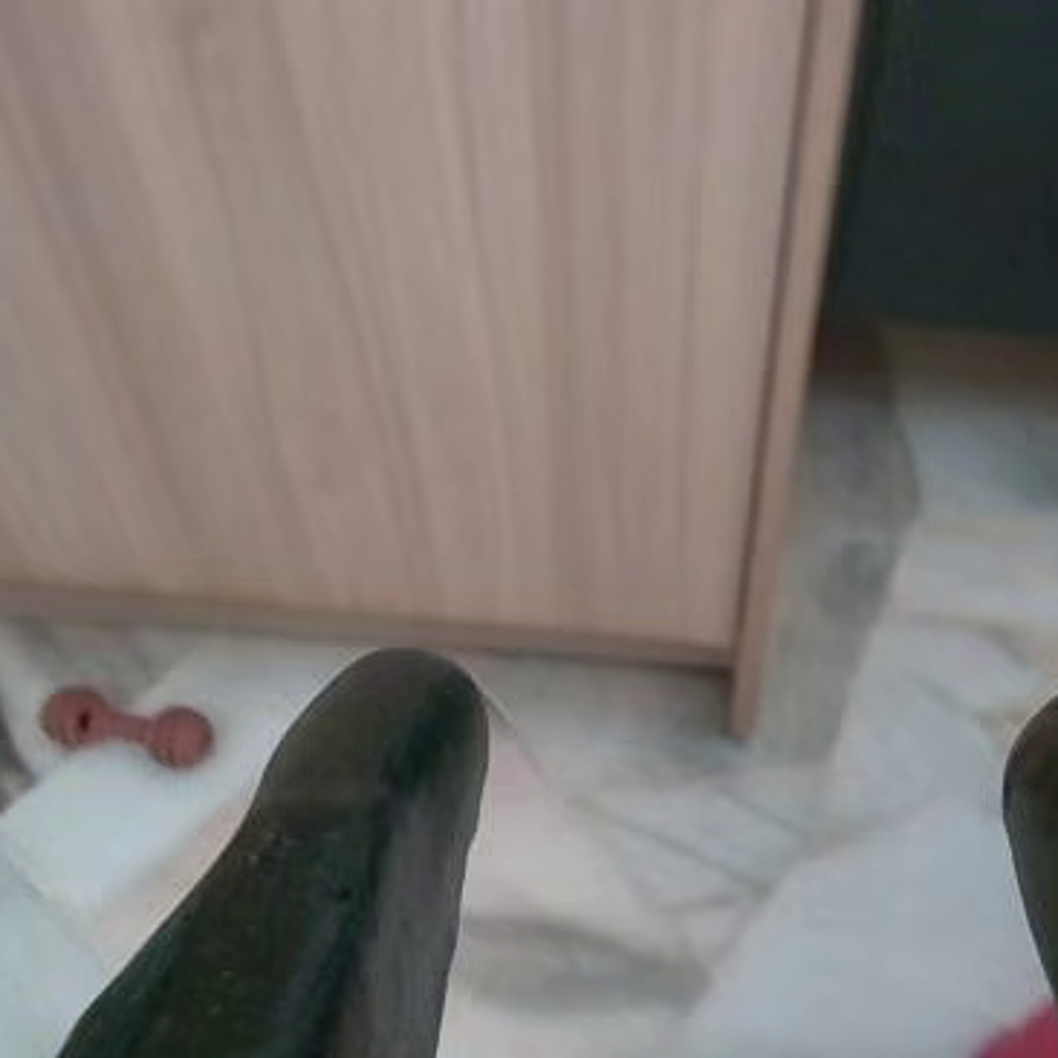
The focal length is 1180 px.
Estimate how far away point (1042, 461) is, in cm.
102.9
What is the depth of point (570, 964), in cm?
71.1
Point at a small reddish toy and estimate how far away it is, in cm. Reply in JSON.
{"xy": [82, 721], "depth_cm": 78.9}
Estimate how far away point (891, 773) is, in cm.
81.1
